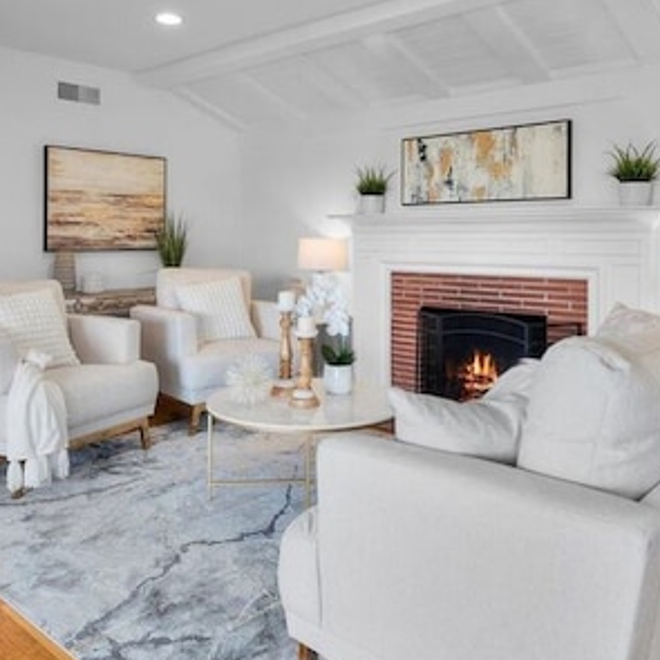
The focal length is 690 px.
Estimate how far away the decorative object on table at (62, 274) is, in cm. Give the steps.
Edge pixels: (64, 251), (67, 297)
Real size ≈ 32.0 cm
Apparent size = sqrt((67 - 64)^2 + (297 - 251)^2) = 46 px
Depth = focal length * real size / apparent size = 690 * 32.0 / 46 = 480.0 cm
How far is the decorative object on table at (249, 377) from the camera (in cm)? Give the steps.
Edge pixels: (225, 380), (273, 380)
Real size ≈ 21.5 cm
Apparent size = 273 - 225 = 48 px
Depth = focal length * real size / apparent size = 690 * 21.5 / 48 = 309.1 cm
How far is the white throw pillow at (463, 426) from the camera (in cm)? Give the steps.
Edge pixels: (393, 419), (520, 434)
Real size ≈ 28.6 cm
Apparent size = sqrt((520 - 393)^2 + (434 - 419)^2) = 128 px
Depth = focal length * real size / apparent size = 690 * 28.6 / 128 = 154.2 cm
